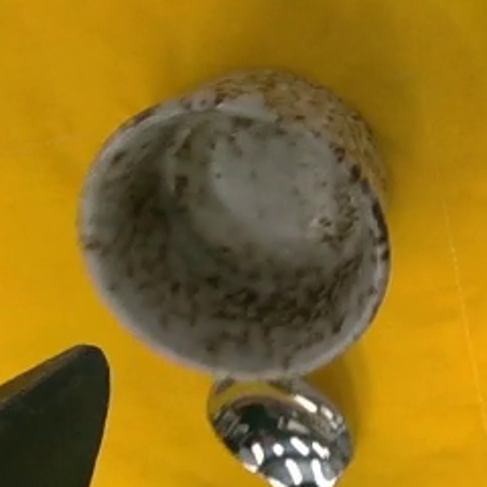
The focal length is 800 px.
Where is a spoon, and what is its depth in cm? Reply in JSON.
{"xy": [276, 427], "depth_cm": 22.5}
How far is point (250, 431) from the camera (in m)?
0.226
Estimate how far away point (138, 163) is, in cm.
18.9
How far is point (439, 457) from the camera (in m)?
0.245
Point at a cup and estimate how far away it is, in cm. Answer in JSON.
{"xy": [232, 230], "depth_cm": 21.5}
